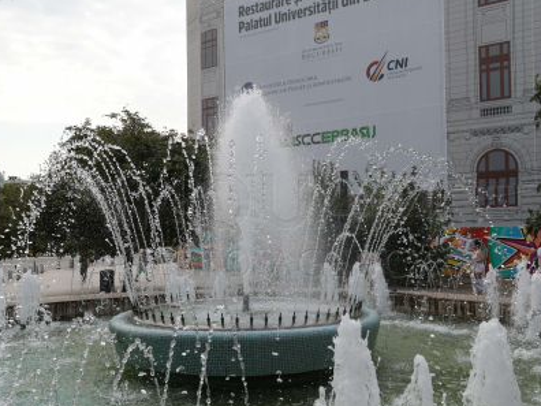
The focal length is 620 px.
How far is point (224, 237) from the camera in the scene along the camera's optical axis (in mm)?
24193

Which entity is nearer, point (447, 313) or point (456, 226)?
point (447, 313)

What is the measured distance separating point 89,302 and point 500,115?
61.5 ft

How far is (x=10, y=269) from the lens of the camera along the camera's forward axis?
2604cm

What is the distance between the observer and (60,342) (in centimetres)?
926

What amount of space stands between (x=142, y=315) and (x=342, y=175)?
18280 mm

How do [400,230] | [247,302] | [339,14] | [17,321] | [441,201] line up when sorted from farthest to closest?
[339,14] → [441,201] → [400,230] → [17,321] → [247,302]

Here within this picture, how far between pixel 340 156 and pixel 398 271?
9.88m

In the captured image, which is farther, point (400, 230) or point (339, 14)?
point (339, 14)

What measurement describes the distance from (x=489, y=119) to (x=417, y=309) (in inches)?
580

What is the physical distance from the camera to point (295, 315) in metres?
7.56

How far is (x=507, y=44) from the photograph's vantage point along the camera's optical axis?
2493cm

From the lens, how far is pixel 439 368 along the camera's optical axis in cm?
742

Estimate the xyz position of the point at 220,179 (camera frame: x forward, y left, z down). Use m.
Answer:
(23.70, 1.91, -0.87)

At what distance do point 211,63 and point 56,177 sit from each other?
16574 millimetres

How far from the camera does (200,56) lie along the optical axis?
3430 centimetres

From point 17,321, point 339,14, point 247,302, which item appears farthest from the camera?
point 339,14

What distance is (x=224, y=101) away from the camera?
3253cm

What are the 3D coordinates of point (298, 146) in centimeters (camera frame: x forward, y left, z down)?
(2964, -134, -266)

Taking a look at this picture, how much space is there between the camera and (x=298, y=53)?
30090 mm

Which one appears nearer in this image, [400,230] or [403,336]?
[403,336]

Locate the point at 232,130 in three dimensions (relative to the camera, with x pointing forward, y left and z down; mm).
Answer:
(19330, 1169, -2241)

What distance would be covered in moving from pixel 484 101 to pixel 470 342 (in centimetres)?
1819
